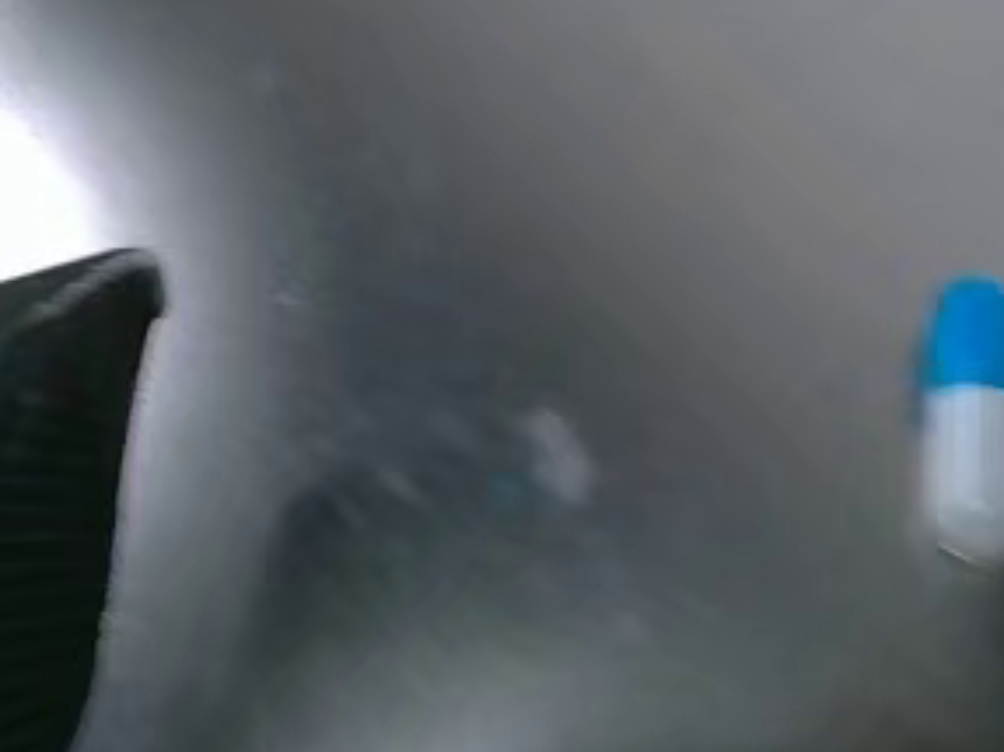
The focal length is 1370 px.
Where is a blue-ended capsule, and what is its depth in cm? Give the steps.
Position in the image: (974, 421)
Opposite edges: (964, 278), (984, 564)
Span in the image = √((984 − 964)² + (564 − 278)²) = 287 px
Physical span ≈ 2.4 cm
Depth = focal length × physical span ÷ span in the image = 1370 × 2.4 ÷ 287 = 11.5 cm
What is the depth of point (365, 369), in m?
0.117
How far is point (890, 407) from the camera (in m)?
0.110
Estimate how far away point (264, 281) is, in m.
0.123
